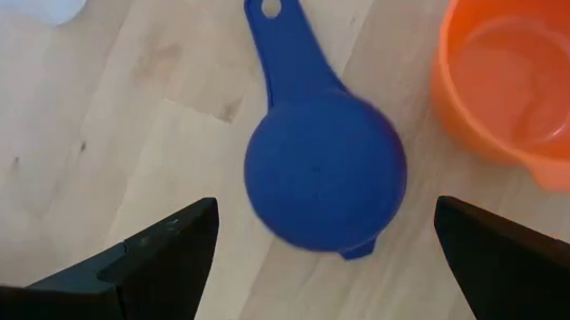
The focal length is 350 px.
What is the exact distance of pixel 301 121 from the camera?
0.143 meters

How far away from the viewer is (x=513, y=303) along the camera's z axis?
0.238ft

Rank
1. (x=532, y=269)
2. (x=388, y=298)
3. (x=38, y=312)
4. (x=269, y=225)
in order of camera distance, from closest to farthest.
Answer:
(x=38, y=312) → (x=532, y=269) → (x=269, y=225) → (x=388, y=298)

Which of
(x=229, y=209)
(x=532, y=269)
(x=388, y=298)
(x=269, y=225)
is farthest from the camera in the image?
(x=229, y=209)

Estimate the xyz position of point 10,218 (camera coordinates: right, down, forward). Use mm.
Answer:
(-183, 39, 234)

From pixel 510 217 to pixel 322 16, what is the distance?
142 mm

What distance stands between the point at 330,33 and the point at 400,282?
0.137 meters

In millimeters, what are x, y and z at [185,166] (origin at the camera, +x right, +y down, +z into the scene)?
(-58, 4, 205)

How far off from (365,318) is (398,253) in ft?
0.123

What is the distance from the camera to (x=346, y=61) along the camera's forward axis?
18.6 centimetres

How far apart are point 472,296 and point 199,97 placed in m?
0.171

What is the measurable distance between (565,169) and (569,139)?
0.052 metres

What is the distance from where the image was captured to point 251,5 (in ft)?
0.621

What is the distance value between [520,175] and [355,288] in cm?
9.9

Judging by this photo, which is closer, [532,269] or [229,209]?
[532,269]

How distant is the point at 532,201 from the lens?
160mm

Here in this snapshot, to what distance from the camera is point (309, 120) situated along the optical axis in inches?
5.60

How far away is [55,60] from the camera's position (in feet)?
0.763

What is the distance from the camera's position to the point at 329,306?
0.592 ft

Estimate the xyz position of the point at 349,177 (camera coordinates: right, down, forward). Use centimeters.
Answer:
(2.6, 0.7, 13.8)

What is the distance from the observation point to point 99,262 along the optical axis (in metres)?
0.066

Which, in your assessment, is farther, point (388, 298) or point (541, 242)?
point (388, 298)

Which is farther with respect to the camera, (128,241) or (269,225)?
(269,225)
